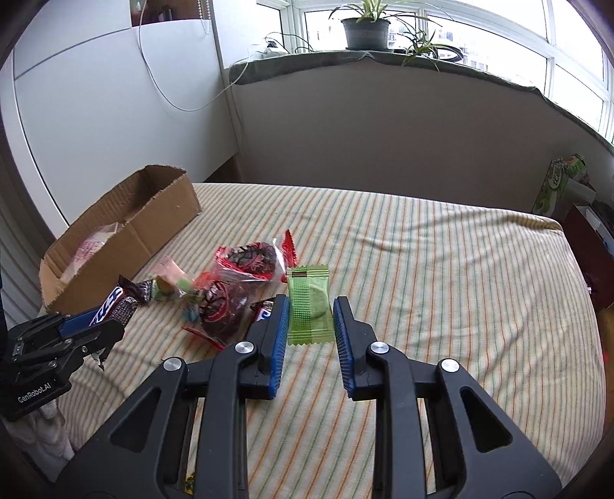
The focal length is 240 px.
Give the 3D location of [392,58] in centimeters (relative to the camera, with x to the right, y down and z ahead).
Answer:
(21.7, -47.4, 44.3)

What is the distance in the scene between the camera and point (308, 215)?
0.910ft

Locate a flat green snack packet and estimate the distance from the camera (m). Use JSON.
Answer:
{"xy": [307, 284], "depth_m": 0.134}

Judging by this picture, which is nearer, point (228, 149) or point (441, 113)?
point (441, 113)

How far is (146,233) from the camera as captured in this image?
234 mm

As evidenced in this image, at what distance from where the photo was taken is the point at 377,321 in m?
0.177

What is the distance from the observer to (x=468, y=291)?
7.12 inches

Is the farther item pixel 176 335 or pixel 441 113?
pixel 441 113

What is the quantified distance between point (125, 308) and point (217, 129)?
69.8 centimetres

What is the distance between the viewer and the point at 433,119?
52.2 centimetres

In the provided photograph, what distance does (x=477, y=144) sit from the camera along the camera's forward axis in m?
0.516

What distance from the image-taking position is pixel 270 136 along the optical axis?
72.7 centimetres

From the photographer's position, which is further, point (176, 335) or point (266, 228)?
point (266, 228)

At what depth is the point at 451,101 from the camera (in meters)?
0.465

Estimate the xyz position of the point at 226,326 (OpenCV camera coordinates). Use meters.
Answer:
(-0.061, 0.062, 0.161)

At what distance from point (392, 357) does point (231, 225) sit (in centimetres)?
24.9

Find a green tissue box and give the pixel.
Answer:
(556, 184)

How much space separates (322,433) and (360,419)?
0.089 feet

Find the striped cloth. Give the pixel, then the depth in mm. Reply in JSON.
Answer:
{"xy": [441, 268], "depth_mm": 204}

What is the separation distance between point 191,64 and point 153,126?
0.231m
